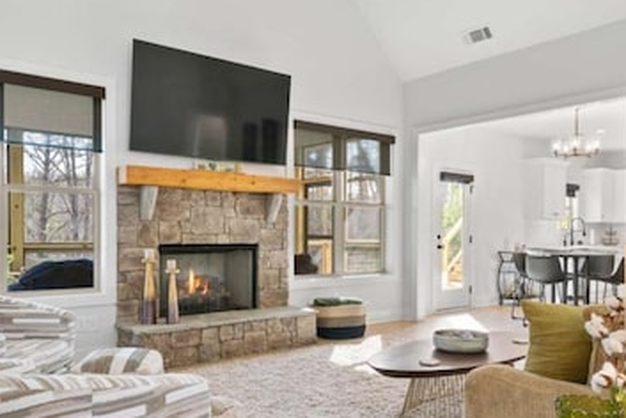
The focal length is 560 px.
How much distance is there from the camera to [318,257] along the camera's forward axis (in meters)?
6.38

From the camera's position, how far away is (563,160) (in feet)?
30.5

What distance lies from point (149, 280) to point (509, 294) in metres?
6.05

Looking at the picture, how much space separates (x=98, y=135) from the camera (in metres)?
4.75

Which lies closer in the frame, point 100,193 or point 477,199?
point 100,193

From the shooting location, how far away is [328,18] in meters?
6.21

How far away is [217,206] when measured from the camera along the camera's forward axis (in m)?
5.33

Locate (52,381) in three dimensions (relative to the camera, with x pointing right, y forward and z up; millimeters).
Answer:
(-658, 1418, -439)

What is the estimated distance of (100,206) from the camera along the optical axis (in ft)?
15.5

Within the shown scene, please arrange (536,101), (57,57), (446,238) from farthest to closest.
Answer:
(446,238)
(536,101)
(57,57)

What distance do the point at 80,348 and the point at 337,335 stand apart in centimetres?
240

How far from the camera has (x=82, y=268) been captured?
15.4 ft

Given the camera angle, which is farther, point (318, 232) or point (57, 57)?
point (318, 232)

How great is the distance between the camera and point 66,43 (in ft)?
15.0

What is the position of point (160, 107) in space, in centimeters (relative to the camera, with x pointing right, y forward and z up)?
(-133, 500, 88)

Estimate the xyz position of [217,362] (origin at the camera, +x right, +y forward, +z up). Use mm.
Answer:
(-807, 4700, -1302)

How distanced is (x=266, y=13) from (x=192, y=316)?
10.1 feet

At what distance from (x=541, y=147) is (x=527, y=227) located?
1.43 meters

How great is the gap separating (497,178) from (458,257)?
1.55 metres

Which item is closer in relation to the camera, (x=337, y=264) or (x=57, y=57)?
(x=57, y=57)

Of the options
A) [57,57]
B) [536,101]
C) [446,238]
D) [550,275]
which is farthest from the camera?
[446,238]

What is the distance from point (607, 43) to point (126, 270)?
472 centimetres

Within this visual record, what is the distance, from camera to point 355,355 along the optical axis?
491 centimetres
